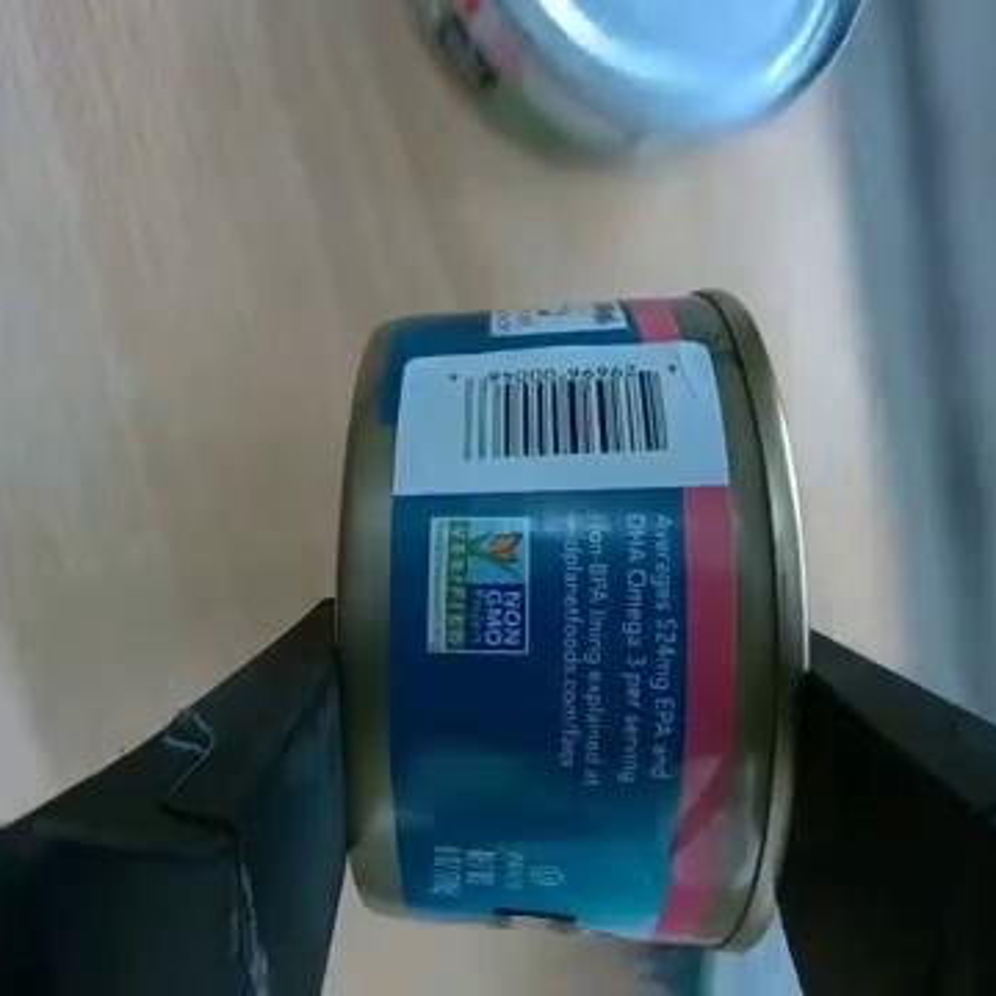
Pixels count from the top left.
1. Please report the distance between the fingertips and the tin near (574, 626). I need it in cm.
2.6 cm
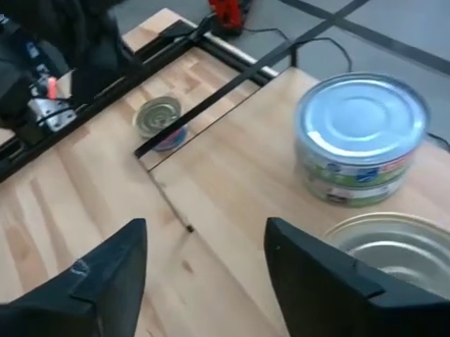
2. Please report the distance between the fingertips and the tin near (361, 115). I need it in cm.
18.7 cm
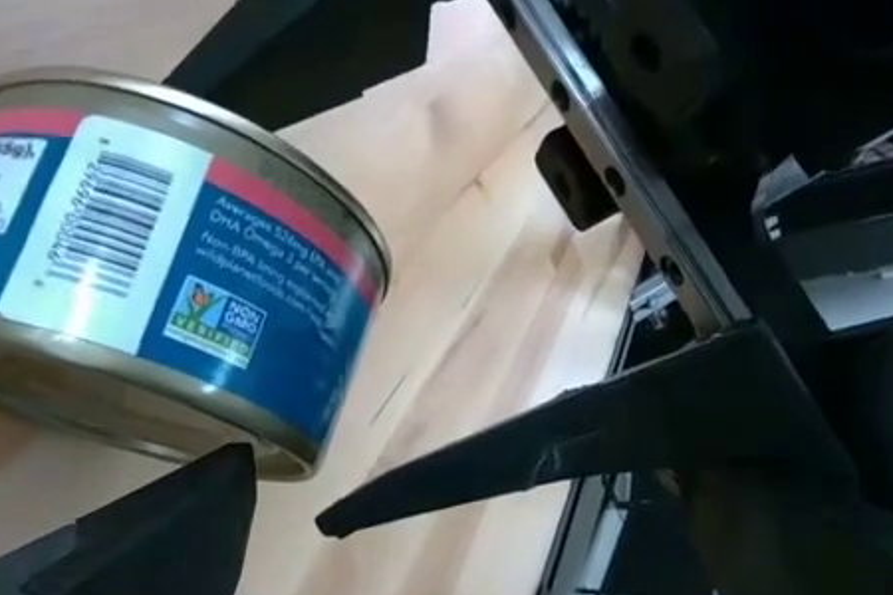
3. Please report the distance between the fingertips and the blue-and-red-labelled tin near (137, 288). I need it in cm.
6.0 cm
